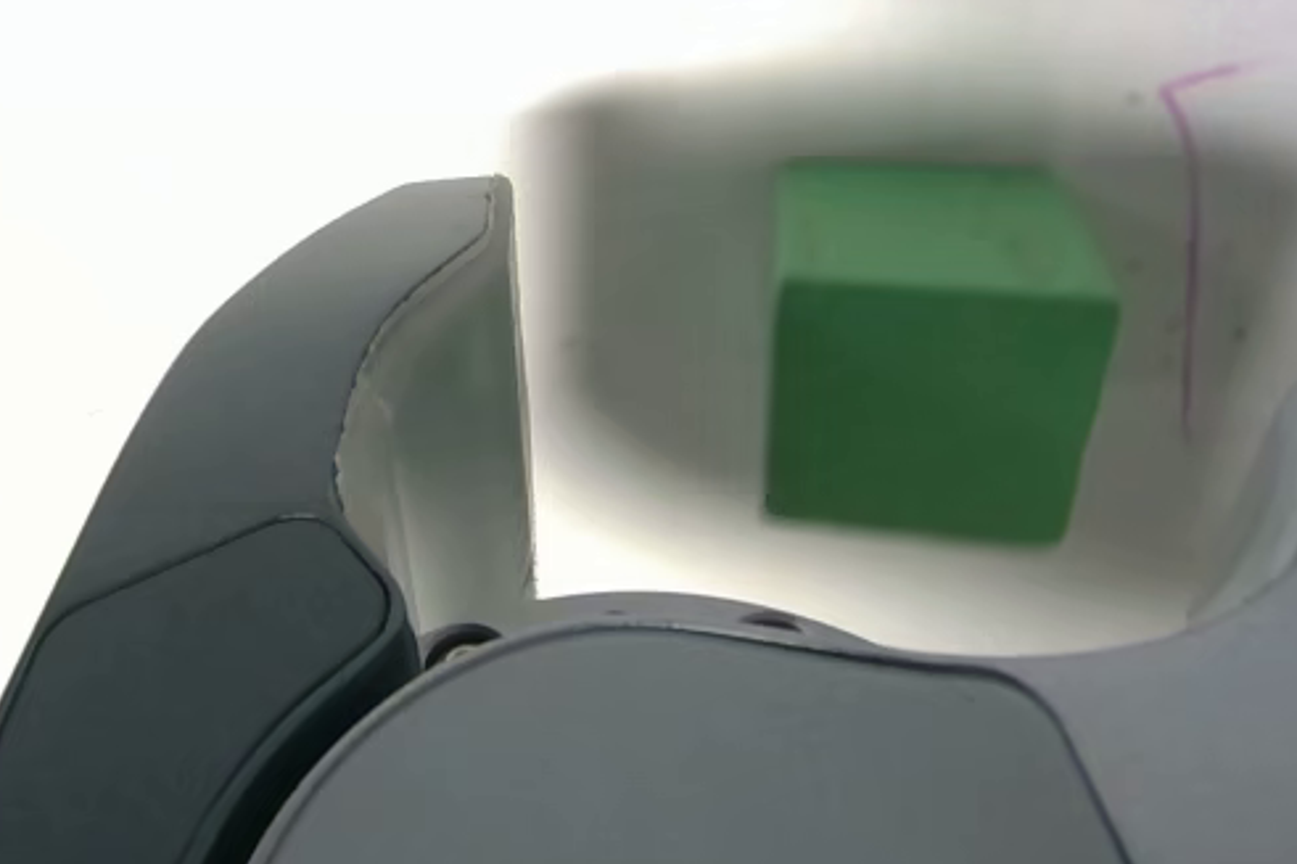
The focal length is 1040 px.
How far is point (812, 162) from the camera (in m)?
0.161
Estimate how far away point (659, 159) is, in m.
0.167
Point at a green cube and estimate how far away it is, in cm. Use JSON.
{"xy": [946, 310], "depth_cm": 12.7}
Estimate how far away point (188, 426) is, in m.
0.084
